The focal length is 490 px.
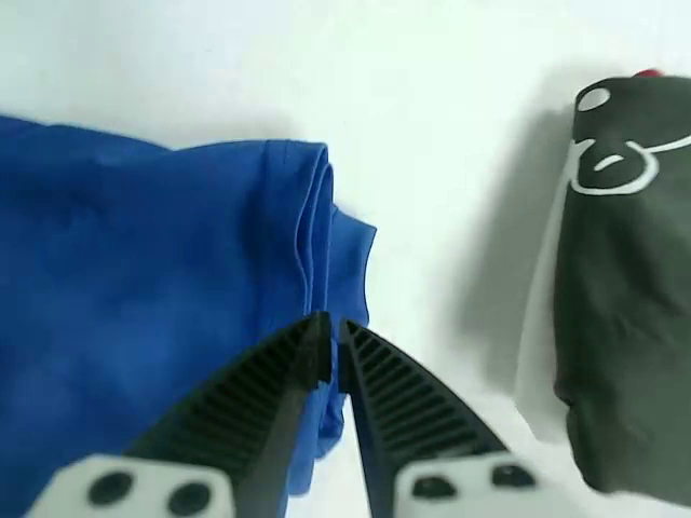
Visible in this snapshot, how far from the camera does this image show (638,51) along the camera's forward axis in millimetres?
217

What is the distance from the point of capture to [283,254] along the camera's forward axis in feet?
0.595

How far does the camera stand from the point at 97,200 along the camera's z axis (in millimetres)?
186

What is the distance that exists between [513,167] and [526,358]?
8.0cm

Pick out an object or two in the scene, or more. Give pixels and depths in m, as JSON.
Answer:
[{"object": "blue shirt", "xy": [141, 290], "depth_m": 0.185}]

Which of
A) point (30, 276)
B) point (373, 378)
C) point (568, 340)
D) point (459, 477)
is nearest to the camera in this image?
point (459, 477)

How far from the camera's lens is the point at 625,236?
0.158 metres

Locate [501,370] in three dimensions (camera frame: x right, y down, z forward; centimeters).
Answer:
(6.0, 4.6, 20.3)

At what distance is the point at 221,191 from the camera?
183mm

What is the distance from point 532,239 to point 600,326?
6.5 centimetres

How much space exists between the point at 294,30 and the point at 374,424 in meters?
0.175

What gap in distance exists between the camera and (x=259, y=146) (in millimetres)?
182

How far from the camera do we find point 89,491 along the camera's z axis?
0.070 metres

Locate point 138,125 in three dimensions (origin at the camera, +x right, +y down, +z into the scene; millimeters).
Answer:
(-89, -55, 200)

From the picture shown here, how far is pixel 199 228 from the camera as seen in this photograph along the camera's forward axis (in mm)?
187

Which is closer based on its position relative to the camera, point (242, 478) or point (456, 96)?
point (242, 478)

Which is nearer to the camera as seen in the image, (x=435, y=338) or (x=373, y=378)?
(x=373, y=378)

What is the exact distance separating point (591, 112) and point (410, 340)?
112mm
